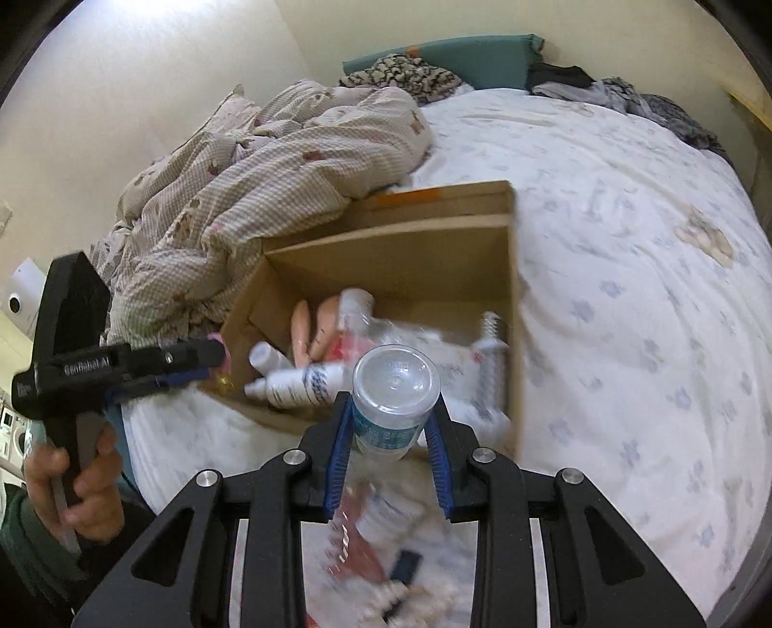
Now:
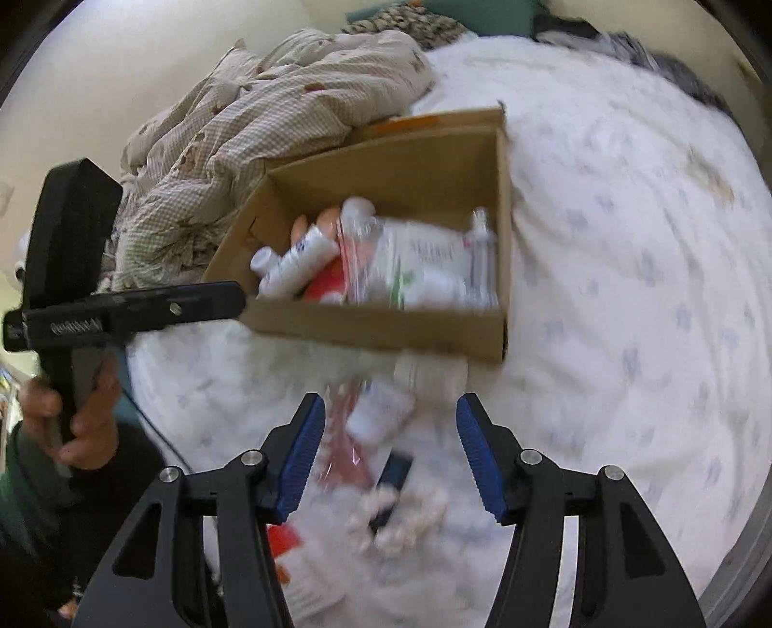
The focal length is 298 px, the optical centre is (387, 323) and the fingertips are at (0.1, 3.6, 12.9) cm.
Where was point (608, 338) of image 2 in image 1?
[610, 431]
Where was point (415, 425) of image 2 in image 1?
[423, 529]
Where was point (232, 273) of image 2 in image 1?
[232, 363]
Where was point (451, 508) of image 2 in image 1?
[459, 597]
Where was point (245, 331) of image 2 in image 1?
[246, 420]
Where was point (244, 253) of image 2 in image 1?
[243, 341]
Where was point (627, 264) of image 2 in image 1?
[630, 353]
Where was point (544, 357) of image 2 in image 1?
[549, 456]
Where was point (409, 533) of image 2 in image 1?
[420, 619]
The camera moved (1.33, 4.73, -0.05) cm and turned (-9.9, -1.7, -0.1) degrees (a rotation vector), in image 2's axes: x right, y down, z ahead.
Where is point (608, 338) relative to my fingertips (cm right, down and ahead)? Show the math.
In image 1: (610, 431)
Lens distortion: too large to triangulate
Depth ≈ 19.7 cm
Right of the camera ≈ 18.3 cm
Down from the camera ≈ 1.3 cm
From the fingertips = (right, down, depth) - fingertips = (18.3, 1.3, 19.7) - (0.1, 3.6, 12.9) = (18.2, -2.3, 6.8) cm
Between the fingers? no
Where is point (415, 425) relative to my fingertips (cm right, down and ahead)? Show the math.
In image 1: (423, 529)
Lens distortion: too large to triangulate
Depth ≈ 22.3 cm
Right of the camera ≈ 2.2 cm
Down from the camera ≈ 8.0 cm
From the fingertips = (right, down, depth) - fingertips = (2.2, 8.0, 22.3) - (0.1, 3.6, 12.9) = (2.1, 4.4, 9.4) cm
Between the fingers? no
